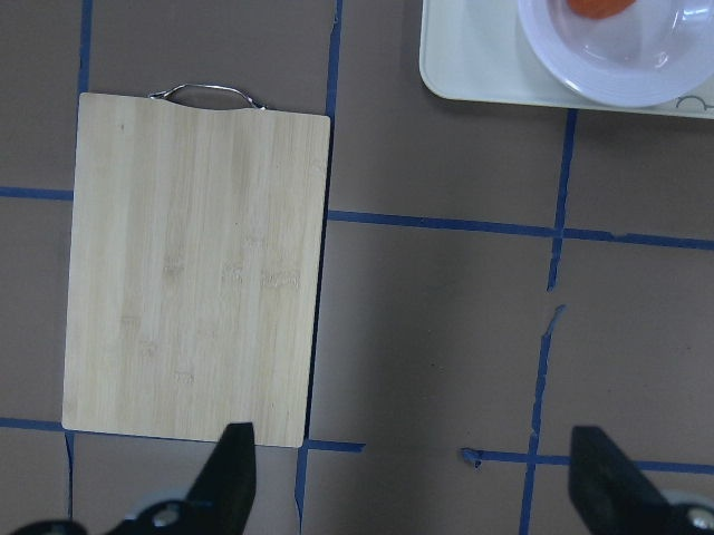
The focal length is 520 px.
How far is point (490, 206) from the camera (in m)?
0.52
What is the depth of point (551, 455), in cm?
54.3
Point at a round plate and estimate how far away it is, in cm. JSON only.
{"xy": [640, 56], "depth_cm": 51.1}
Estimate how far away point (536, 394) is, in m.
0.54
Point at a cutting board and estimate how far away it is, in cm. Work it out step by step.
Position in the image: (196, 217)
Edges: (180, 438), (205, 110)
Span in the image = sqrt((205 - 180)**2 + (438 - 110)**2) = 329 px
Physical span ~ 32.8 cm
Depth = focal length * physical span / span in the image = 520 * 32.8 / 329 = 51.8 cm
